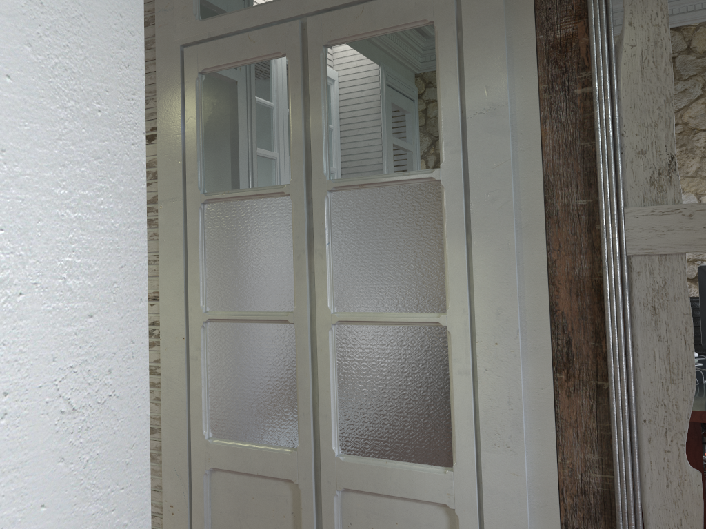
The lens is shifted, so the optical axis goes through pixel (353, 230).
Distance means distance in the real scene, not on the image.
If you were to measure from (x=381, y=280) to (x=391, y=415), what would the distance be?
39 centimetres

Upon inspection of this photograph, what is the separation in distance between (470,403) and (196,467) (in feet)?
3.34

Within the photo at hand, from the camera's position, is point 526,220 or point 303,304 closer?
point 526,220

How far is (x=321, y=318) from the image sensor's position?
1.89 metres

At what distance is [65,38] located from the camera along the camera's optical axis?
33 cm

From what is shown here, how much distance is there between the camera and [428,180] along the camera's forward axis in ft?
5.76

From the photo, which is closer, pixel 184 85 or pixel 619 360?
pixel 619 360

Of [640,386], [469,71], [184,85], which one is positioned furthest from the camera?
[184,85]

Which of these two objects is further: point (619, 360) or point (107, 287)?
point (619, 360)

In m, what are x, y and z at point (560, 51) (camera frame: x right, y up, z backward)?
(0.55, 0.47, -1.61)

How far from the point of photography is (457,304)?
170 centimetres

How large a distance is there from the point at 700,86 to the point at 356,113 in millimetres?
3140

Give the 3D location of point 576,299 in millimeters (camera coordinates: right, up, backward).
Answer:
(574, -179, -1567)

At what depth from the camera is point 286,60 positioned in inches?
78.7

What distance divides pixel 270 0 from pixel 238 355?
120 centimetres

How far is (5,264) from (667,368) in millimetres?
1536

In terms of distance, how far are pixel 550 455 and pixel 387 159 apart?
0.93 meters

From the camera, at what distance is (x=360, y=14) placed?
6.12 feet

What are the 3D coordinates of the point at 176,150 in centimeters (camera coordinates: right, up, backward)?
(-63, 29, -219)

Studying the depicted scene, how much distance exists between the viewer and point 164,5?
88.1 inches

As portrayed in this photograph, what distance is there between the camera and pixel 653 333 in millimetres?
1492

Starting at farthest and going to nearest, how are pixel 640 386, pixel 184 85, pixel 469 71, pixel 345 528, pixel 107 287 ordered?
pixel 184 85
pixel 345 528
pixel 469 71
pixel 640 386
pixel 107 287

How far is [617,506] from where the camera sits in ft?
4.89
